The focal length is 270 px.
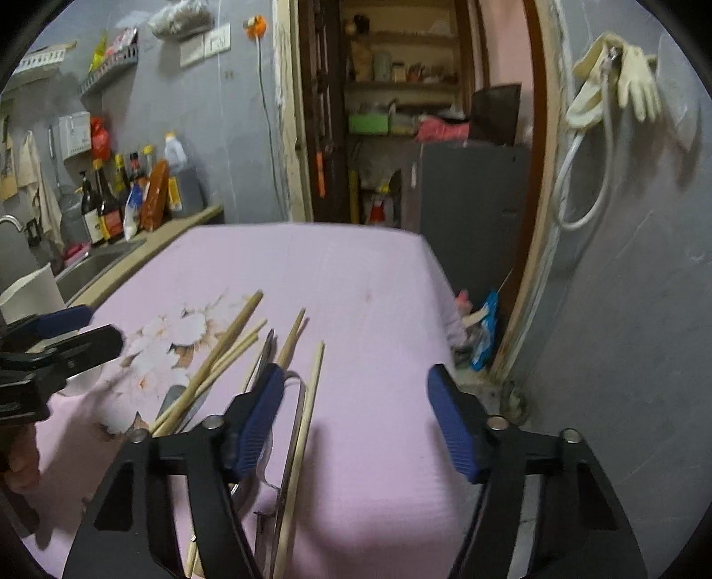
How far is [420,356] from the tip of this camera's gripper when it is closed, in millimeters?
96

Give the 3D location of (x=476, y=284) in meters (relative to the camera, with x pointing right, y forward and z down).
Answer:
(0.549, 1.131, -0.058)

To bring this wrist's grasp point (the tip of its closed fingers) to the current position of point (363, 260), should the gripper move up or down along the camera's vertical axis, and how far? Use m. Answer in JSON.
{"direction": "up", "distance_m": 0.083}

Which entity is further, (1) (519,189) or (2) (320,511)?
(1) (519,189)

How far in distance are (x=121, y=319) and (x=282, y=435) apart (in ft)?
0.957

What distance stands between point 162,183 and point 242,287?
53.0 centimetres

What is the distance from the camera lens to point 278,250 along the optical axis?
382 millimetres

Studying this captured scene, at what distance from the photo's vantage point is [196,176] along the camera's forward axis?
2.121 feet

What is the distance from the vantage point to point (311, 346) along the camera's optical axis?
0.228 metres

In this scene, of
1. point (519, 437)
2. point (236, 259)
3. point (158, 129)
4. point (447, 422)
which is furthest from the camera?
point (158, 129)

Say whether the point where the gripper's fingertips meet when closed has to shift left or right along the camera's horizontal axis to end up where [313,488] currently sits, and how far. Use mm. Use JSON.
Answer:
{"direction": "left", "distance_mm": 24}

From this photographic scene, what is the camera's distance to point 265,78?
1.605ft

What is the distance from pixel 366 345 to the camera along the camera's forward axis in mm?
225

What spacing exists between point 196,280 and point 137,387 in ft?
0.600

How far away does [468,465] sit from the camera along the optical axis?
0.063 metres

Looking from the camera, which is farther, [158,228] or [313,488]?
[158,228]

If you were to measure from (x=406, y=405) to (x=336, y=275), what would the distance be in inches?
7.35

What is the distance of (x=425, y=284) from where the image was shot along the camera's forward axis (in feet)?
0.994

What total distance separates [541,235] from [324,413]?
0.763 meters

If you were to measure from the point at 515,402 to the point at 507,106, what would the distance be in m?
1.177

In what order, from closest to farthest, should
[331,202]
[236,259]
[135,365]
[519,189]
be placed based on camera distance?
[135,365] → [236,259] → [519,189] → [331,202]

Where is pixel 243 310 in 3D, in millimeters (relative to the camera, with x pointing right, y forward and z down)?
(-113, 268, 14)

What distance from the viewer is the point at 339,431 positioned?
161mm

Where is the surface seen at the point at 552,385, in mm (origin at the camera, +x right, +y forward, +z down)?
(651, 689, 286)

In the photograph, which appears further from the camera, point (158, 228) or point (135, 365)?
point (158, 228)

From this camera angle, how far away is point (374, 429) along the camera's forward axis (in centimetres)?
16.1

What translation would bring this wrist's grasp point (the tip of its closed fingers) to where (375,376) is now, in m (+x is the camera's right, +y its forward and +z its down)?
(0.016, 0.068, 0.022)
